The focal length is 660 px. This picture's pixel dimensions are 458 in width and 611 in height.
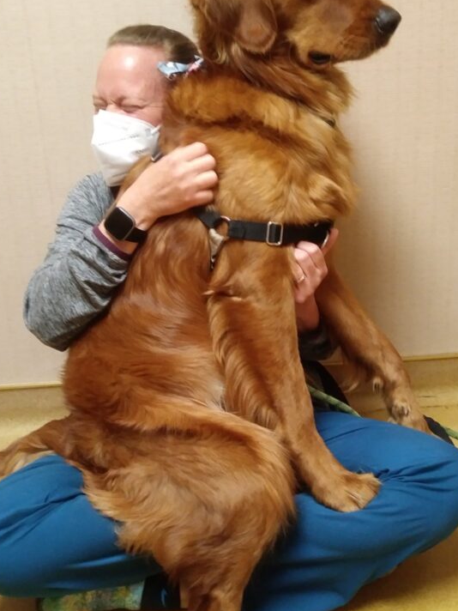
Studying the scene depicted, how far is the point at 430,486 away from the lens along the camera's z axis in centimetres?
136

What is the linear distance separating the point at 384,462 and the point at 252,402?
1.07 ft

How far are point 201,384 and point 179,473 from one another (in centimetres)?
18

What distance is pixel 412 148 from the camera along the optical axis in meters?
1.92

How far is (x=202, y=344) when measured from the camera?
1370mm

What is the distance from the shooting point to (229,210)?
1.31m

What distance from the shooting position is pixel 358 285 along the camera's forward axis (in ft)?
6.73

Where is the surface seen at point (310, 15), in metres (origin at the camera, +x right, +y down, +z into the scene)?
(0.17, -0.59, 1.32)

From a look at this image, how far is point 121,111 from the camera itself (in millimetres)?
1489

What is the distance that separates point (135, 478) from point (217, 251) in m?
0.47

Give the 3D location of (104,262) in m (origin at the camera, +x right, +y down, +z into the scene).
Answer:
(-0.26, -0.09, 1.38)

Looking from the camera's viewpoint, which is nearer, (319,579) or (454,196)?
(319,579)

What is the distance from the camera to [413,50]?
1818mm

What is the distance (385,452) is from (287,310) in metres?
0.40

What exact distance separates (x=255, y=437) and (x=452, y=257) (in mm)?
1075

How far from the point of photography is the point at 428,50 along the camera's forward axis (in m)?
1.82

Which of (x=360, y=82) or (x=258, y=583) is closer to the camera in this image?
(x=258, y=583)

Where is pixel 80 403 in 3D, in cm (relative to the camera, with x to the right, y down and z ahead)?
(-31, 21, 141)

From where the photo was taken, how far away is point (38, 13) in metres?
1.78

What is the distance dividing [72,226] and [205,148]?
430mm

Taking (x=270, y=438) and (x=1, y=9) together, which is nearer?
(x=270, y=438)
